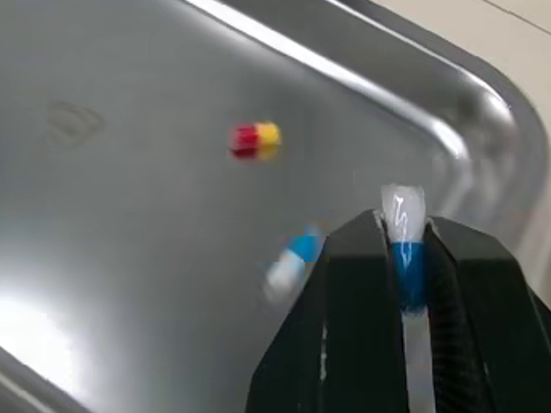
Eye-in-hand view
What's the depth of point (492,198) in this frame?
~22.1 cm.
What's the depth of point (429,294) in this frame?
~8.9 cm.
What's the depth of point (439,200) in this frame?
~23.4 cm.
